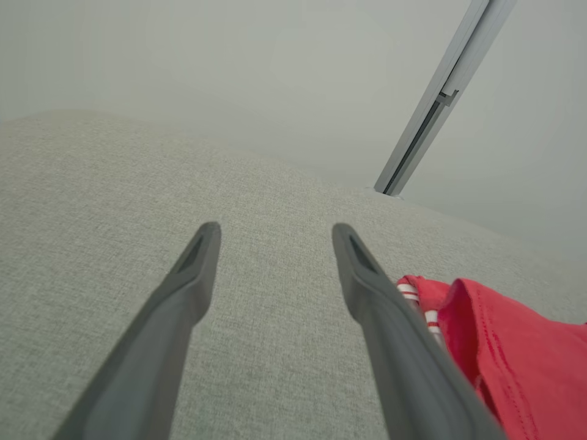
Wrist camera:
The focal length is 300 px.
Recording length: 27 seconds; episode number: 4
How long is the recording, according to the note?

27 seconds

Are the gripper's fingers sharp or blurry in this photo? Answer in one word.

Blurry

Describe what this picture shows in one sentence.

Two grey gripper fingers reach over a plain grey-beige fabric surface, with a bunched red cloth at the lower right and a pale wall behind.

Camera-to-garment seen at (537, 361) range?

175 mm

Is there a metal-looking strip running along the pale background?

Yes, at the upper right.

